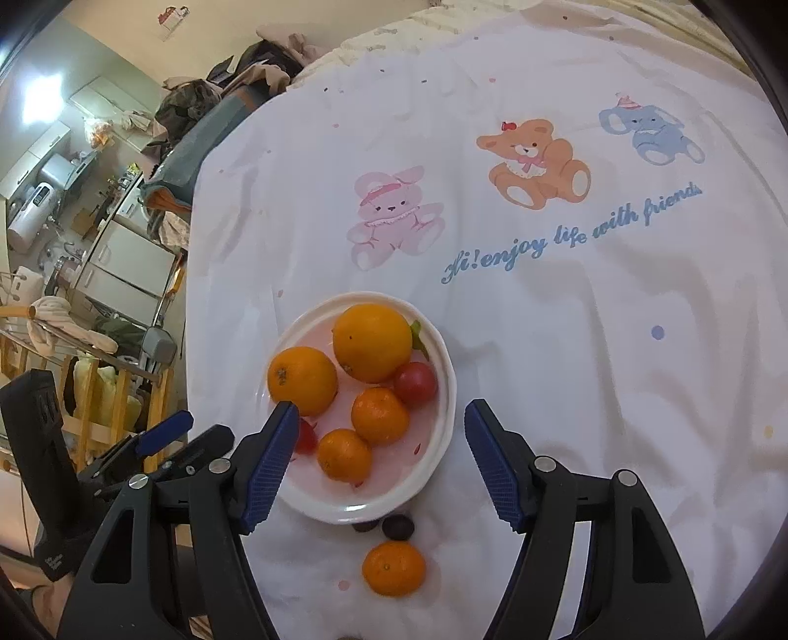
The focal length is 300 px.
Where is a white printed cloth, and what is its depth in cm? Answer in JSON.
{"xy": [603, 290], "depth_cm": 17.4}
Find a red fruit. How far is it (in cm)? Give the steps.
Pixel: (414, 378)
Edge pixels: (406, 363), (423, 404)
Span in pixels = sqrt((423 - 406)**2 + (404 - 363)**2) = 44 px
Actual span ~ 3.1 cm
Depth = focal length * actual span / span in pixels = 300 * 3.1 / 44 = 21.1 cm
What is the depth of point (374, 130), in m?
0.388
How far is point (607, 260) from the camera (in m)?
0.178
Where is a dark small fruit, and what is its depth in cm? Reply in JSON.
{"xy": [398, 528], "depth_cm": 18.7}
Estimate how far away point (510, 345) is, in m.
0.200
